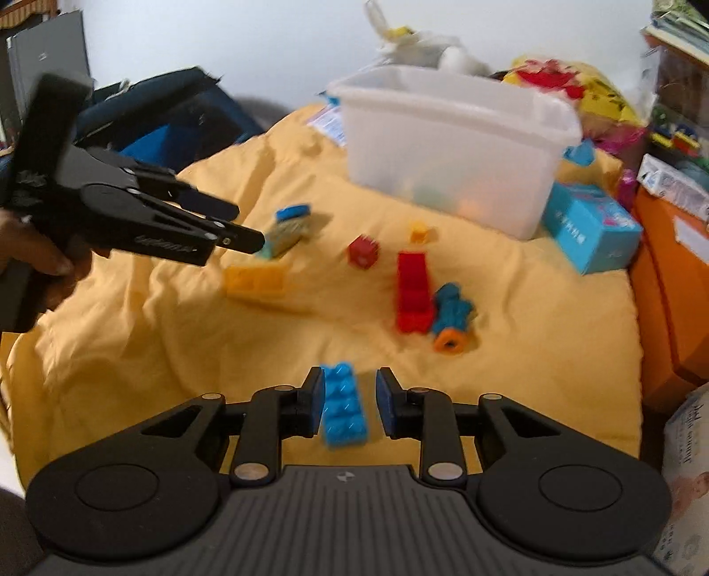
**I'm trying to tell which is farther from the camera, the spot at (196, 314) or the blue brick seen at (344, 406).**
The spot at (196, 314).

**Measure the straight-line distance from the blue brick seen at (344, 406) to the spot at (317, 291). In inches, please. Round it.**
~5 in.

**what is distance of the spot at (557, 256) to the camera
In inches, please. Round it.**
~12 in.

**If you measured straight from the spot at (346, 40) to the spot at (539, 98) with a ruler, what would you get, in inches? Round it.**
~25 in.

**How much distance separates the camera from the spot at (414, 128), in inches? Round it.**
~12 in.

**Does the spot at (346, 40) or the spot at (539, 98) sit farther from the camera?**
The spot at (346, 40).

